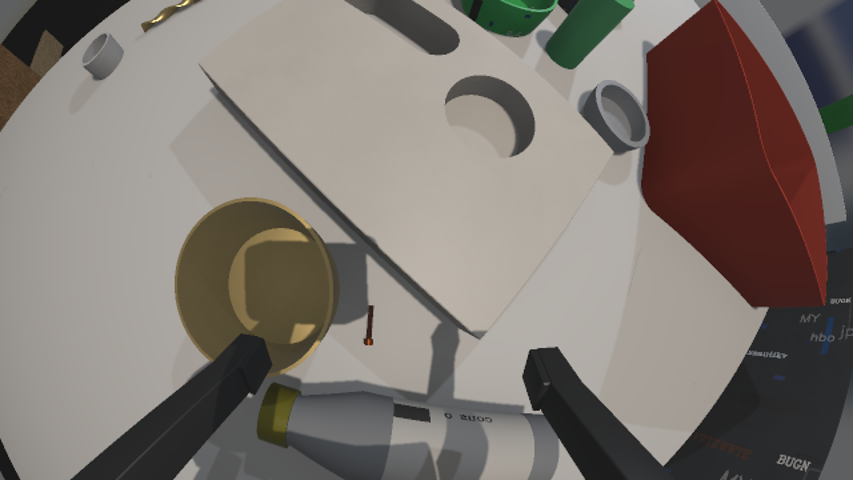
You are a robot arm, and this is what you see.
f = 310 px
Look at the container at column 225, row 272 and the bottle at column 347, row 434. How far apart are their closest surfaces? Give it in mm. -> 12
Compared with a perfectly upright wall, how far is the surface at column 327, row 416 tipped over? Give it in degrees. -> 40
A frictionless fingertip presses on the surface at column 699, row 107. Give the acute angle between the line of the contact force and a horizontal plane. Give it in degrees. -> 0
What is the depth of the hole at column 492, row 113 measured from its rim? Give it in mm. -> 20
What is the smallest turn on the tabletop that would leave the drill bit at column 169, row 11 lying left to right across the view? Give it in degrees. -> 26
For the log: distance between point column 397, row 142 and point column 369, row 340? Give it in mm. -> 95
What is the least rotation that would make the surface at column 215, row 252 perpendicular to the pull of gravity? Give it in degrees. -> 85
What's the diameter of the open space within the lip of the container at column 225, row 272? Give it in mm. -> 65
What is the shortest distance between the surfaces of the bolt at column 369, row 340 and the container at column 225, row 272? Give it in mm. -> 16
